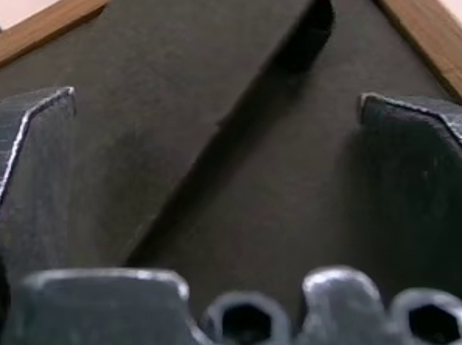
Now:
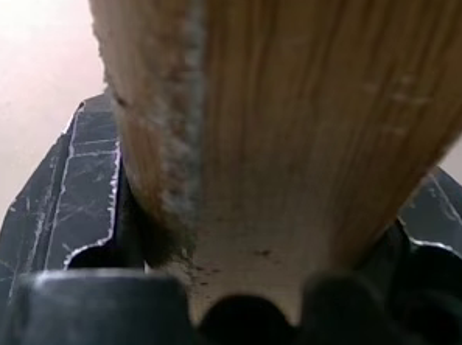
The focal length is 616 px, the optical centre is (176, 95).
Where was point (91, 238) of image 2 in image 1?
moved
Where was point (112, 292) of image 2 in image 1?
on the gripper
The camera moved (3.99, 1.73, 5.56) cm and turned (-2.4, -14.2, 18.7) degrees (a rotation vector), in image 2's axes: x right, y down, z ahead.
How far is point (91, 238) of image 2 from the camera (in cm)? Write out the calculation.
In image 1: it moved, so can't triangulate
Estimated depth ≈ 6.4 cm
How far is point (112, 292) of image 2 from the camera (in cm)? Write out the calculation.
In image 1: it moves with the camera, so can't triangulate
Estimated depth ≈ 6.1 cm
